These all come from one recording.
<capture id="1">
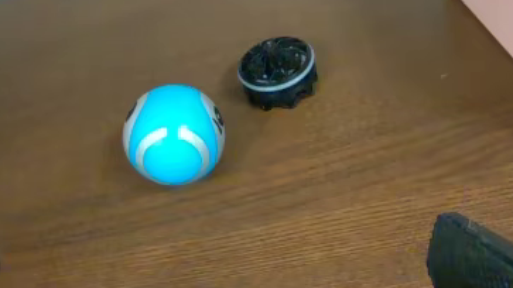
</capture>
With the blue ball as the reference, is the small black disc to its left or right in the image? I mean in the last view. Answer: right
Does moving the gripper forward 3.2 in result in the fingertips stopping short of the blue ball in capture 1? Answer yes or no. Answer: yes
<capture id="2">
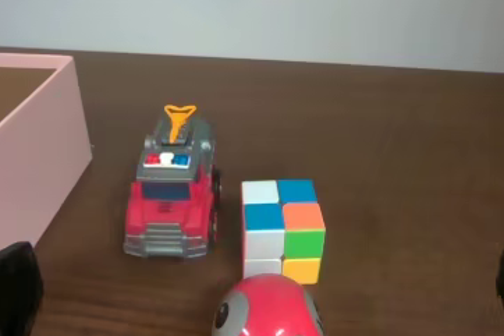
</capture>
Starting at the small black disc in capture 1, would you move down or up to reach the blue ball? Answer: down
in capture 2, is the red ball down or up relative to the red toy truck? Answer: down
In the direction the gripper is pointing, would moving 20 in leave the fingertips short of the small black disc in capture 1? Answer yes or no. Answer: no
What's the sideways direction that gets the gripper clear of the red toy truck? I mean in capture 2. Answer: right
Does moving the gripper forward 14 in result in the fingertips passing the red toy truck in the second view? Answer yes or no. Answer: yes
